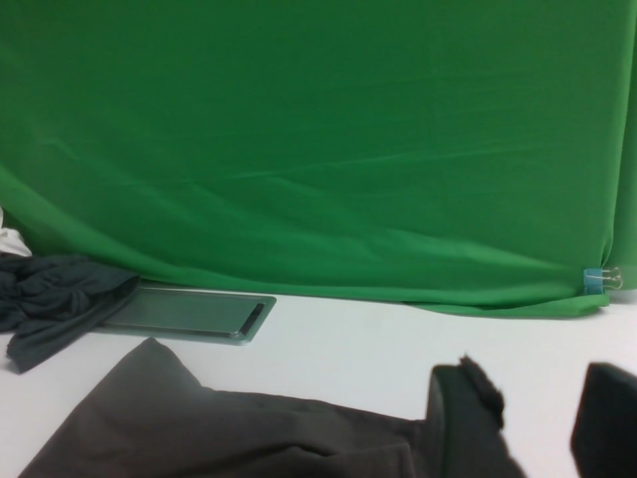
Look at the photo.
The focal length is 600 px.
The spot at (x=555, y=355) lies at roughly sixty-three centimetres from the camera.
The nearer to the camera, of the spot at (x=450, y=169) and the spot at (x=584, y=46), is the spot at (x=584, y=46).
Seen from the camera, the spot at (x=111, y=388) lies at a depth of fifty-eight centimetres.
Measured from the camera, the spot at (x=346, y=395) is sixty-one centimetres away.
The straight-line distance between the spot at (x=346, y=395) and the spot at (x=450, y=169) is twenty-seven centimetres.
The spot at (x=186, y=371) has a depth from the camera of sixty-two centimetres.
The distance from the camera to the spot at (x=144, y=402) is fifty-seven centimetres.
